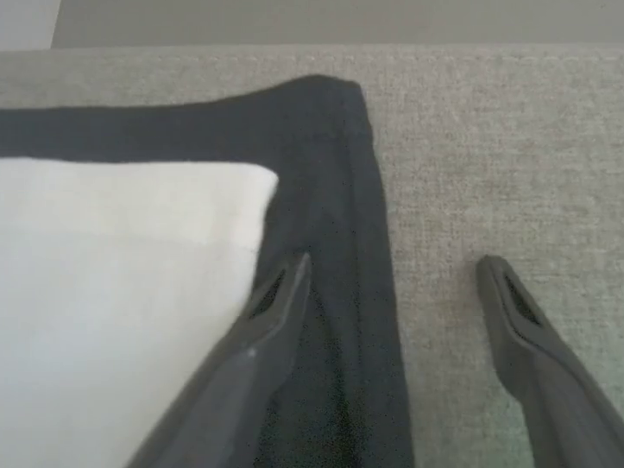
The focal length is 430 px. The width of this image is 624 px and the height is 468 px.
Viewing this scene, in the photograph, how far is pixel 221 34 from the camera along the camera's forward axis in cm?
54.3

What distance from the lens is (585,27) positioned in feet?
1.556

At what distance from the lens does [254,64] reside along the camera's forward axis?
141 millimetres

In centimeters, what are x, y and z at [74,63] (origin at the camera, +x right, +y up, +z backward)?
(-7.8, 5.7, -15.2)

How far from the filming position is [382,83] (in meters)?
0.126

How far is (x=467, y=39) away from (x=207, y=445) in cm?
54.5

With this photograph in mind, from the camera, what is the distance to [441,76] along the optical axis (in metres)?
0.124

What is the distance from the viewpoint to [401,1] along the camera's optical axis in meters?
0.513

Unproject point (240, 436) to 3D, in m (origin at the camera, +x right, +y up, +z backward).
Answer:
(-0.011, -0.032, -0.071)

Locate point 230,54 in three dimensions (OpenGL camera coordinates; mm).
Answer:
(-27, 60, -145)

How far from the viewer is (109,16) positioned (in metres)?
0.570

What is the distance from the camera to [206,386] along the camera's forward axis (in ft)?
0.243

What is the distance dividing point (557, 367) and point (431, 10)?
0.539 m

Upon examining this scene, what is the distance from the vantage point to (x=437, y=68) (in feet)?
0.416

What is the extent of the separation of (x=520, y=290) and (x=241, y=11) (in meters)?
0.557
